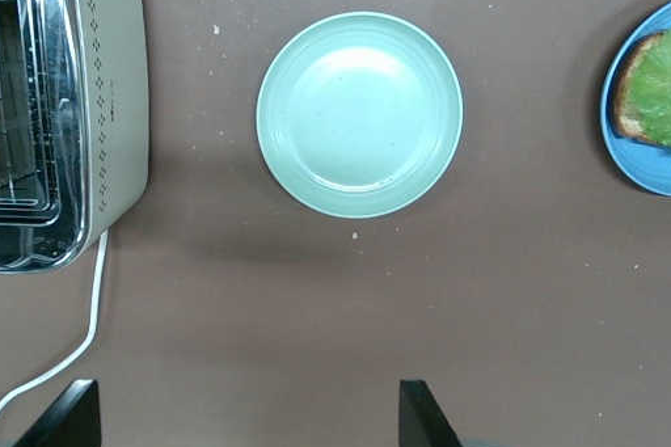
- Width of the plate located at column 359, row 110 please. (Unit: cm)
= 19.8
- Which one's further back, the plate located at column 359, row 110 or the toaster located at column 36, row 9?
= plate
